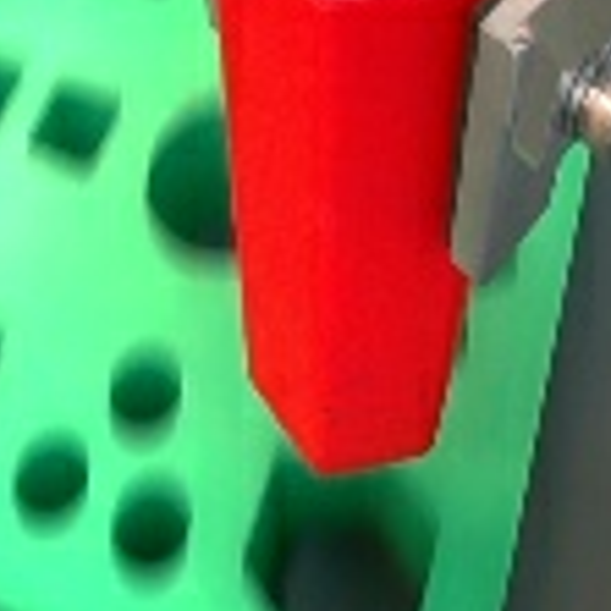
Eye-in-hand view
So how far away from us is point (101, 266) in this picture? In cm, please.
27.5 centimeters
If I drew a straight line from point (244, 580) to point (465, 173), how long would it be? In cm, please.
13.4 centimeters
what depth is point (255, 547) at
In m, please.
0.244 meters
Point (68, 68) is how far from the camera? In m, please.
0.311 meters
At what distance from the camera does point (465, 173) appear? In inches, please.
4.9 inches
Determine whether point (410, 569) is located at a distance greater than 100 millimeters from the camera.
Yes
